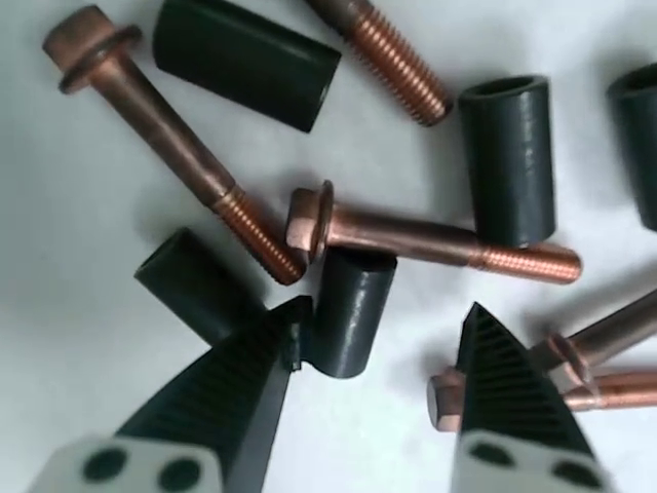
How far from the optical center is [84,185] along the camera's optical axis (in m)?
0.117

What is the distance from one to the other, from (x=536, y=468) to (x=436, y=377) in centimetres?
6.0

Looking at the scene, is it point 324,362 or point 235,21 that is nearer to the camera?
point 235,21

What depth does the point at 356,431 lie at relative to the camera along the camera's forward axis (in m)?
0.153

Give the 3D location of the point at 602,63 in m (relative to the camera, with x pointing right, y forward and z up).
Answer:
(0.056, 0.098, 0.039)

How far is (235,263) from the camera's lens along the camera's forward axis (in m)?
0.125

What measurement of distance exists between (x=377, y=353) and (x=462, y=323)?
0.030 m

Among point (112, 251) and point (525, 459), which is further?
point (112, 251)

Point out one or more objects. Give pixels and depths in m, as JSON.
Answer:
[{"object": "bolts", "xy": [165, 144], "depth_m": 0.098}, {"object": "sleeves", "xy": [247, 64], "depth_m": 0.088}]

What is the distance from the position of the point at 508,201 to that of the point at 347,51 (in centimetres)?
4.7

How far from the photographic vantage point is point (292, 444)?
15.7cm

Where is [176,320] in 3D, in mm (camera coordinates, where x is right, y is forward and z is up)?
(-47, 135, -22)

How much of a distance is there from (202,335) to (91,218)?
0.138 feet

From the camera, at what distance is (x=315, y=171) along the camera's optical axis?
11.2cm

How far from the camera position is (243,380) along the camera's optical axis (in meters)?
0.097

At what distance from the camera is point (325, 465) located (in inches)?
6.36

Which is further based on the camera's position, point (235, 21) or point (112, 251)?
point (112, 251)

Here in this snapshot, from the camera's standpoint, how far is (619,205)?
11.3 centimetres
